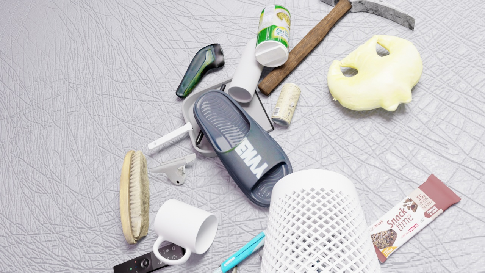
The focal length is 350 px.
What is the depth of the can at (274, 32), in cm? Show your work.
Edges: (274, 4), (270, 67)
Physical size: about 12.9 cm
Size in the image = sqrt((274 - 270)^2 + (67 - 4)^2) = 63 px
Depth = focal length * physical size / size in the image = 350 * 12.9 / 63 = 71.7 cm
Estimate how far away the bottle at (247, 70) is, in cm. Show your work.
Edges: (256, 38), (233, 98)
Physical size: about 13.8 cm
Size in the image = sqrt((256 - 233)^2 + (98 - 38)^2) = 64 px
Depth = focal length * physical size / size in the image = 350 * 13.8 / 64 = 75.5 cm
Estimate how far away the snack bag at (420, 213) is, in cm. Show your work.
Edges: (373, 245), (447, 186)
Physical size: about 15.0 cm
Size in the image = sqrt((447 - 373)^2 + (245 - 186)^2) = 95 px
Depth = focal length * physical size / size in the image = 350 * 15.0 / 95 = 55.3 cm
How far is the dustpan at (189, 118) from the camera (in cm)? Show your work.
Edges: (149, 149), (260, 99)
Physical size: about 26.0 cm
Size in the image = sqrt((260 - 149)^2 + (149 - 99)^2) = 122 px
Depth = focal length * physical size / size in the image = 350 * 26.0 / 122 = 74.6 cm
